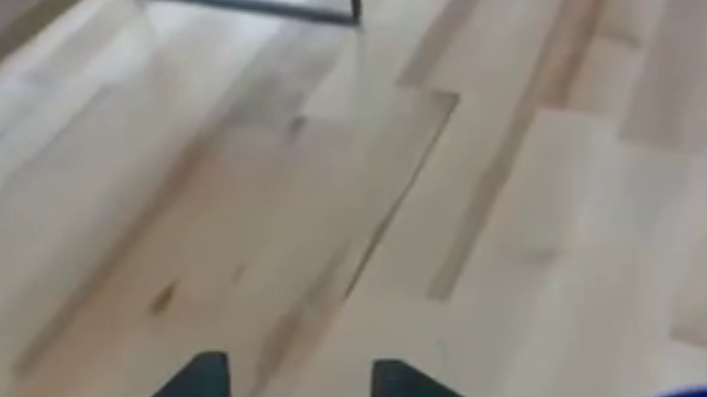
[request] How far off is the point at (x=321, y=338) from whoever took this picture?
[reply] 34.9 centimetres.
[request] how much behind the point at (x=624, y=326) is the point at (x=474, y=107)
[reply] 12.5 centimetres.
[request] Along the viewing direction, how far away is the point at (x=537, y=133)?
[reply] 45.1 centimetres.
